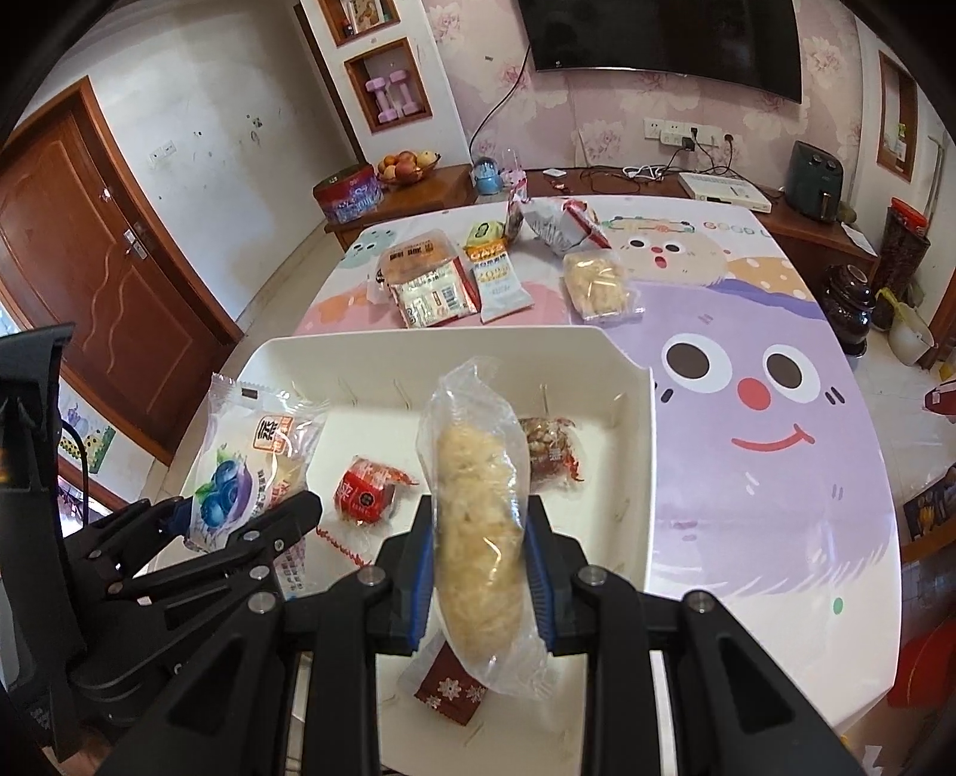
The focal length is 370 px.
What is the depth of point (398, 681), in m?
0.186
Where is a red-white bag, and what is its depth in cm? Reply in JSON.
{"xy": [562, 224], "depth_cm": 34.7}
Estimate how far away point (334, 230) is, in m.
1.174
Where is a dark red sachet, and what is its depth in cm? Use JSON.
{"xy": [449, 693], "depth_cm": 17.2}
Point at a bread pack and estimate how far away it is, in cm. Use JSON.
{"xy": [419, 254], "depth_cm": 39.2}
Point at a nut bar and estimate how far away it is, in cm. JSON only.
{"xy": [547, 454], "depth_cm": 23.3}
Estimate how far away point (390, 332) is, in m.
0.246
